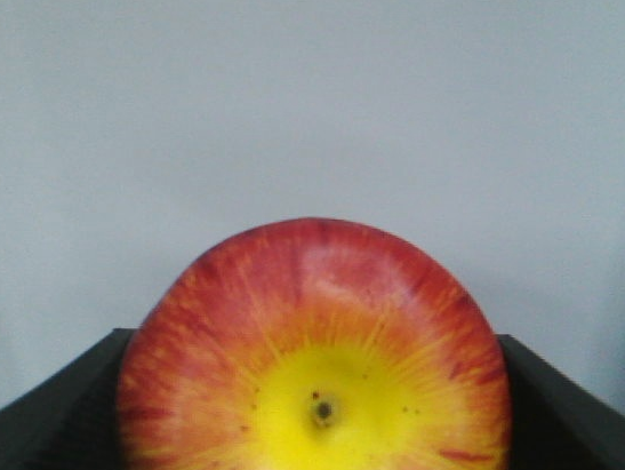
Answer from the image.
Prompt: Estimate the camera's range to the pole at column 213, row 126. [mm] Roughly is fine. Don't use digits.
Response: Pole not found.

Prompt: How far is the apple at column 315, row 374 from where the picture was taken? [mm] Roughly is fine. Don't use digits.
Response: Ninety-one millimetres.

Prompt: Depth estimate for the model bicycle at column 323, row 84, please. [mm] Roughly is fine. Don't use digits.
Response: Model bicycle not visible.

